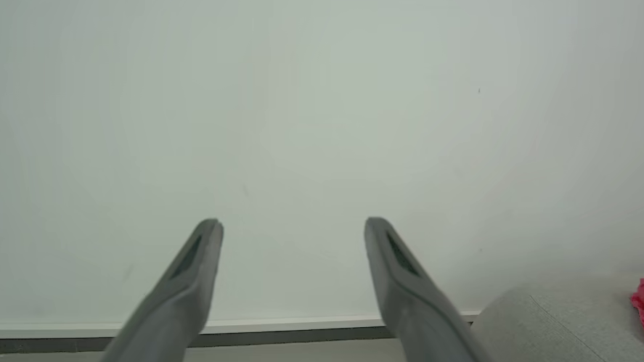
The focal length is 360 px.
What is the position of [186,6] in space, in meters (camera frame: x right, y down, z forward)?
(-0.195, -0.253, 0.504)

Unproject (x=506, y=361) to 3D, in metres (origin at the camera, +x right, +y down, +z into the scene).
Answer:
(0.289, 0.284, 0.562)

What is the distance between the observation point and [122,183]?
562 mm

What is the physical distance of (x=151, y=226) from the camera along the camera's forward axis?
1.982 ft

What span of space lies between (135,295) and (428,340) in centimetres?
71.5

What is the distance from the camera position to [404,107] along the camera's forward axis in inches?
26.12

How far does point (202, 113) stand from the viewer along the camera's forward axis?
56.2 centimetres

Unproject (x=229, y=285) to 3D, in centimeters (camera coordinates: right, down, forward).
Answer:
(-18.9, 21.4, 69.7)

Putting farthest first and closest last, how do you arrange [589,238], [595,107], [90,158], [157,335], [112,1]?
[589,238] > [595,107] > [90,158] > [112,1] > [157,335]

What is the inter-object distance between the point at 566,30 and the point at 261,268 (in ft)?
2.41

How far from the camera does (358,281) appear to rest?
79.2cm

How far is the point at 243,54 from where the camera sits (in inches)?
21.66

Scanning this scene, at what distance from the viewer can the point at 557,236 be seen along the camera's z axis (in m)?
0.92

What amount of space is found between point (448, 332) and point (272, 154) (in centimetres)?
56.9

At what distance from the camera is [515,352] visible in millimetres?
554

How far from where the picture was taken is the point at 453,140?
72.1 centimetres

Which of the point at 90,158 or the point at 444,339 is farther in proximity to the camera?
the point at 90,158

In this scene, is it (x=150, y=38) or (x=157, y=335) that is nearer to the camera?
(x=157, y=335)

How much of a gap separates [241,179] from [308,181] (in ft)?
0.41

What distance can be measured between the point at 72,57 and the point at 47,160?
0.17 meters

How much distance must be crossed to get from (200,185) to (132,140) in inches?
5.21

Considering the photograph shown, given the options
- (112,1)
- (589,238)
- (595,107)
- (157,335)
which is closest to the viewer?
(157,335)

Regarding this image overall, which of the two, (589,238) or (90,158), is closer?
(90,158)
